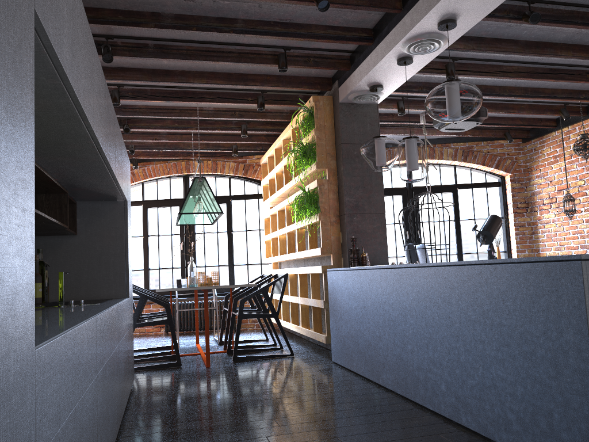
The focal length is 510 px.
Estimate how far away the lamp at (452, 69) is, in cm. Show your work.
Edges: (452, 60), (454, 80)
True size ≈ 18.9 cm
Apparent size = √((454 - 452)² + (80 - 60)²) = 20 px
Depth = focal length · true size / apparent size = 510 · 18.9 / 20 = 481.9 cm
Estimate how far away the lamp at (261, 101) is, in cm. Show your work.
Edges: (261, 92), (261, 111)
True size ≈ 20.4 cm
Apparent size = 111 - 92 = 19 px
Depth = focal length · true size / apparent size = 510 · 20.4 / 19 = 547.6 cm
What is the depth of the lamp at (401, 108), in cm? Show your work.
Edges: (401, 98), (403, 116)
True size ≈ 19.2 cm
Apparent size = √((403 - 401)² + (116 - 98)²) = 18 px
Depth = focal length · true size / apparent size = 510 · 19.2 / 18 = 544.0 cm
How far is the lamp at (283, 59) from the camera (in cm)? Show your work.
Edges: (283, 49), (284, 72)
True size ≈ 20.0 cm
Apparent size = √((284 - 283)² + (72 - 49)²) = 23 px
Depth = focal length · true size / apparent size = 510 · 20.0 / 23 = 443.5 cm
